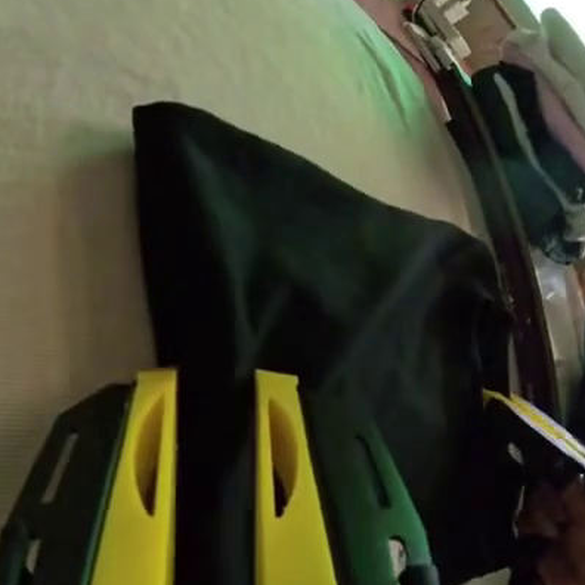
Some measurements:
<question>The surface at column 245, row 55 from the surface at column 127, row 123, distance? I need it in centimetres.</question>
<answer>I get 14.2 centimetres.</answer>
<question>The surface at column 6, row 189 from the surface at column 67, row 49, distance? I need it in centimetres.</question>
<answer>I get 9.9 centimetres.</answer>
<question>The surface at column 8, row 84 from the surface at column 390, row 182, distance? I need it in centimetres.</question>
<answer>I get 30.3 centimetres.</answer>
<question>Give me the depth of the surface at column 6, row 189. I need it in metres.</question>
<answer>The surface at column 6, row 189 sits about 0.133 metres away.</answer>
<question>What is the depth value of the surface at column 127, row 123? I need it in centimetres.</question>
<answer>18.6 centimetres, roughly.</answer>
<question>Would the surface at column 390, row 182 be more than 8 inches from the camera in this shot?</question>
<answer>yep</answer>
